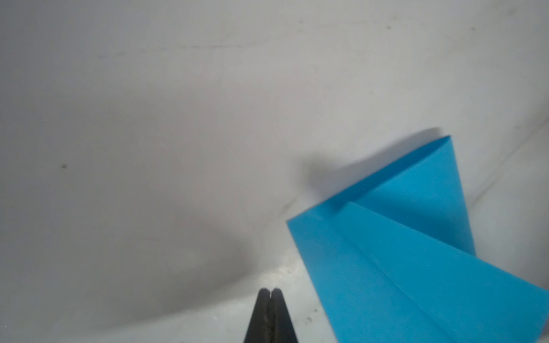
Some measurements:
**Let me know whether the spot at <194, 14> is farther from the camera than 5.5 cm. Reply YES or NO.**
YES.

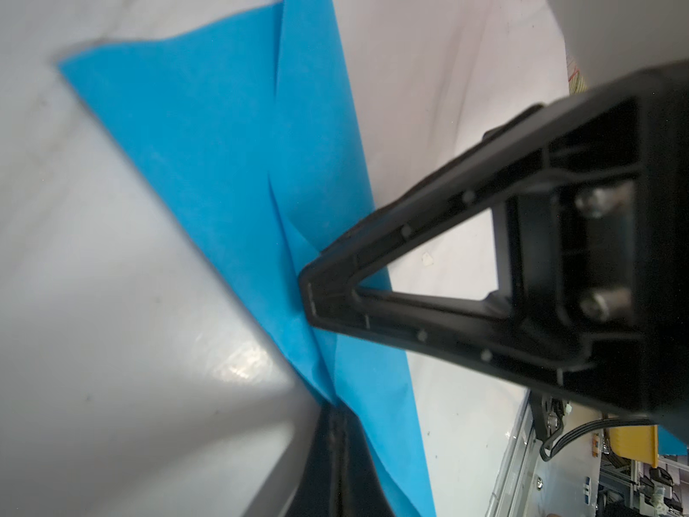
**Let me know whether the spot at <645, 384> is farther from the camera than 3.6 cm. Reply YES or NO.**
YES.

